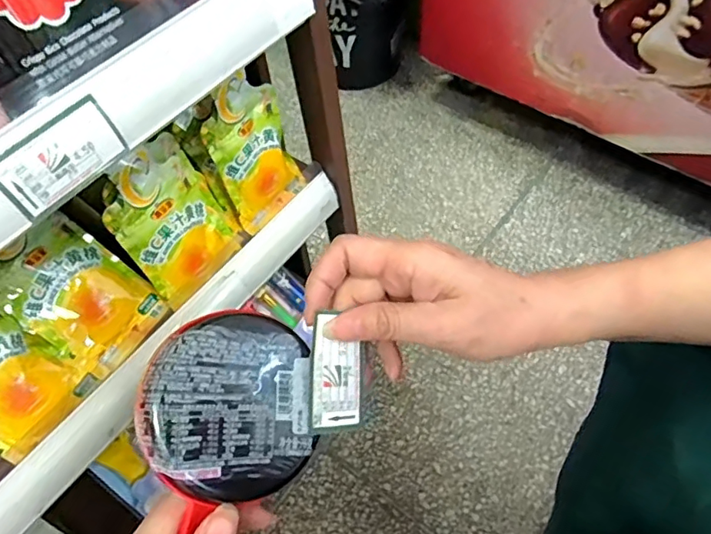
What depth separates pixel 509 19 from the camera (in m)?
0.851

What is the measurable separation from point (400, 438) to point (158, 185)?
19.24 inches

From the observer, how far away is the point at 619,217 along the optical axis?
92.9cm

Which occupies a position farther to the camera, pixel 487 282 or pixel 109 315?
pixel 109 315

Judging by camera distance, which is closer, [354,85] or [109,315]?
[109,315]

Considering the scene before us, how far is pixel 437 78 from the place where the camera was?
114.9cm

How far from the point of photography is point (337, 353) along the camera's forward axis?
0.283m

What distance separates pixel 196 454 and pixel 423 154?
0.866m

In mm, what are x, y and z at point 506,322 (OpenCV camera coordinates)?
(79, 29, 274)

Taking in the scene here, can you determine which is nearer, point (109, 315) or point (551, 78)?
point (109, 315)

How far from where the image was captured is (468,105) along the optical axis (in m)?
1.106

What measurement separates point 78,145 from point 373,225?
2.251 ft

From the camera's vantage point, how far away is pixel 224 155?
0.417 m

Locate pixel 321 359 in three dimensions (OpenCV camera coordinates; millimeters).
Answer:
(-18, 49, 277)

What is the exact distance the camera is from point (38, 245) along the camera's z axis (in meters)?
0.380

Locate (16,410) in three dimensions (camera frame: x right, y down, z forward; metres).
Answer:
(-0.233, 0.098, 0.362)

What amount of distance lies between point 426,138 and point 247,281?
69.3 centimetres

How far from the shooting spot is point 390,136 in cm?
105.5

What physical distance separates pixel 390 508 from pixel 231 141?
19.58 inches

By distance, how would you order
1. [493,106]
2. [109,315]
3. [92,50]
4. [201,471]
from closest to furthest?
[201,471] → [92,50] → [109,315] → [493,106]

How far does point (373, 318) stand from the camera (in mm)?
278

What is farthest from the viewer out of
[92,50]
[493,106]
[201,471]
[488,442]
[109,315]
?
[493,106]

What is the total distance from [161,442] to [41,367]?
0.195 metres
